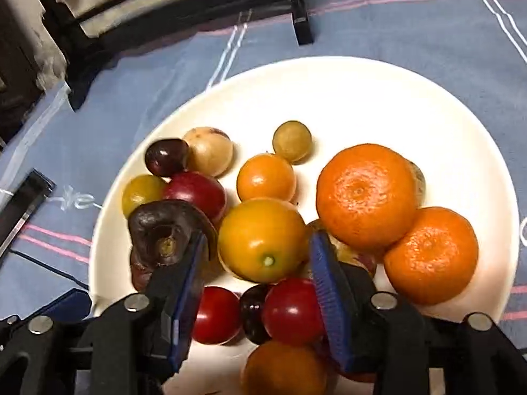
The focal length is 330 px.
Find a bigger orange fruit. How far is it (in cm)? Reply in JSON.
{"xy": [263, 233], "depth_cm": 12.1}
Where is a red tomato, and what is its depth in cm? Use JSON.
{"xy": [290, 313], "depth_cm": 11.5}
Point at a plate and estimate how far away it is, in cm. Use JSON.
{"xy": [349, 100], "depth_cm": 22.9}
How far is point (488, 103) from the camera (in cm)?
19.9
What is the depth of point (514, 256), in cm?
11.1
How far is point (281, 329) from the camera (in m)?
0.116
